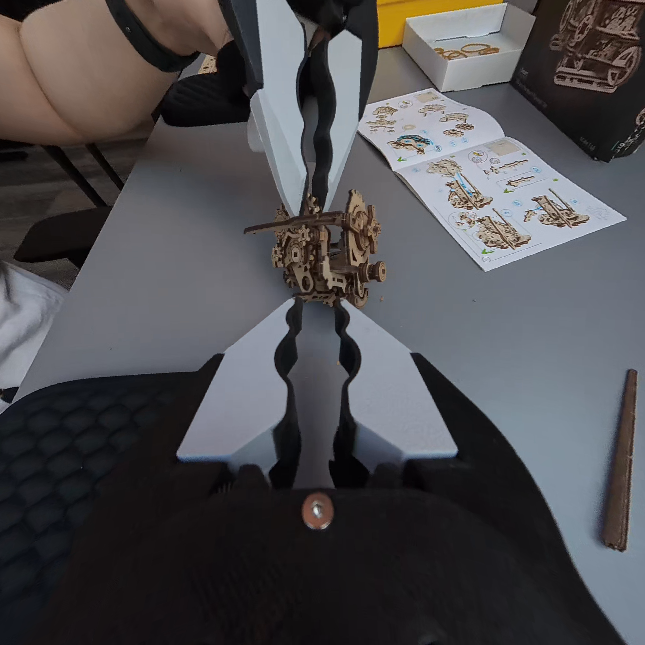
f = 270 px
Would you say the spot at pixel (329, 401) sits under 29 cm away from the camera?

Yes.

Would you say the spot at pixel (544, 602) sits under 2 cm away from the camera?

No.

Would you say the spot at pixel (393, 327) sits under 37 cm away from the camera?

Yes.

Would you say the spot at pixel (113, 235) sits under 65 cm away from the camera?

Yes.

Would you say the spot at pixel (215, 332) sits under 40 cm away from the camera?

Yes.

